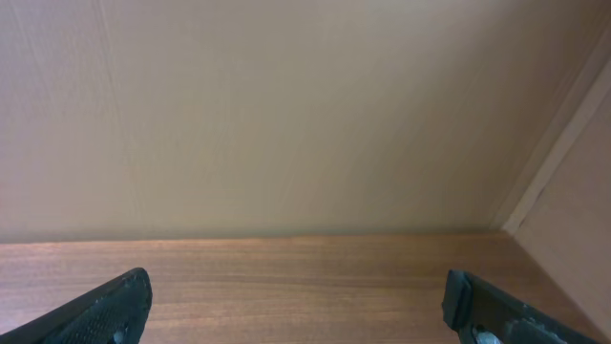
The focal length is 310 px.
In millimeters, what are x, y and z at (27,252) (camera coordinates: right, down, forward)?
(-485, 143, 541)

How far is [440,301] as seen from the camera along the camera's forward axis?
0.531 meters

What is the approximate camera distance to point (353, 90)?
48.9 centimetres

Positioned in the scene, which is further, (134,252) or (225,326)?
(134,252)

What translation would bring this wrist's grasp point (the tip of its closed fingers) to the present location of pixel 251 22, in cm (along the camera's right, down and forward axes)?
(-6.8, -23.6, 32.3)

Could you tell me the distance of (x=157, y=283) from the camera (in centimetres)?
51.4

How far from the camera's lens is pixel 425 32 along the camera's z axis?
0.451 metres

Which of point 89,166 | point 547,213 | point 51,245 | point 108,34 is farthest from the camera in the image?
point 547,213

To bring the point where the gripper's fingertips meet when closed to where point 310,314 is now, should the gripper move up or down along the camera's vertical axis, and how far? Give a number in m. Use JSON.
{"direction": "down", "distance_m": 0.193}

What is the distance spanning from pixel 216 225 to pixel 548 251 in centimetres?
66.1

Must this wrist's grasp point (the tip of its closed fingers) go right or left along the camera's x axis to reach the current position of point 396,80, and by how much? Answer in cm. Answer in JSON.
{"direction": "right", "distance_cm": 15.0}

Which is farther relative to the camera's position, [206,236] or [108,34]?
[206,236]

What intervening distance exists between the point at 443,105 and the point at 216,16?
1.259 feet

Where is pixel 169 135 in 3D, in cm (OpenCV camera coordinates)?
(-21.3, -5.8, 49.5)

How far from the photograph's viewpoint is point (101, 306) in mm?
71

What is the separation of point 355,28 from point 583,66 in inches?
15.81

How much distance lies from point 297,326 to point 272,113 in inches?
13.11

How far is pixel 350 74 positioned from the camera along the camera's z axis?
18.67 inches

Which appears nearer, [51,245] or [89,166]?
[89,166]

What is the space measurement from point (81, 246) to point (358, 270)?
1.676ft

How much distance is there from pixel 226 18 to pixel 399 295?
1.685 ft

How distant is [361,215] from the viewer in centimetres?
64.3

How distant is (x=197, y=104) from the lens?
47.2cm

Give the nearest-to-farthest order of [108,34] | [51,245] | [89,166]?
[108,34] < [89,166] < [51,245]

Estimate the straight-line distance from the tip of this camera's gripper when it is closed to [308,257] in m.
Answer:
0.511

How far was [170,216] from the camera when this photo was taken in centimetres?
58.5

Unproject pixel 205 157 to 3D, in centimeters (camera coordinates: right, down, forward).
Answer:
(-16.4, -2.4, 52.5)
